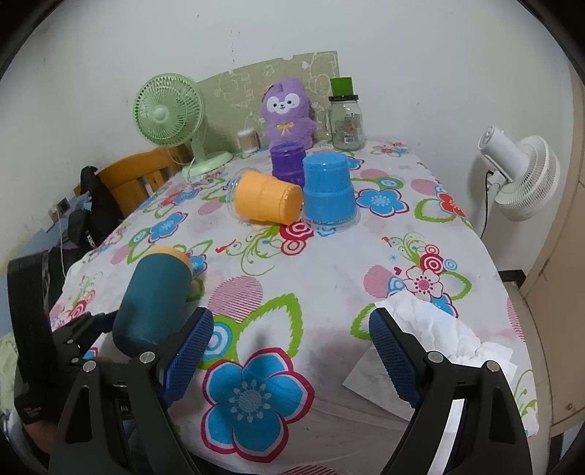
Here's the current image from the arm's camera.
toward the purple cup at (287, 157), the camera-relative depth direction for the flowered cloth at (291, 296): farther
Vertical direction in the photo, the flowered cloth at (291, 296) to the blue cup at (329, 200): up.
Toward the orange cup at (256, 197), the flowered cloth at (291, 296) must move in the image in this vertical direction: up.
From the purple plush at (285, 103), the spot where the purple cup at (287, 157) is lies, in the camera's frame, 0.4 in right, 10.1 in down and 7.8 in back.
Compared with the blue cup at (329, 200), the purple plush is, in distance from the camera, farther.
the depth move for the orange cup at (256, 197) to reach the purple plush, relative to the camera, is farther
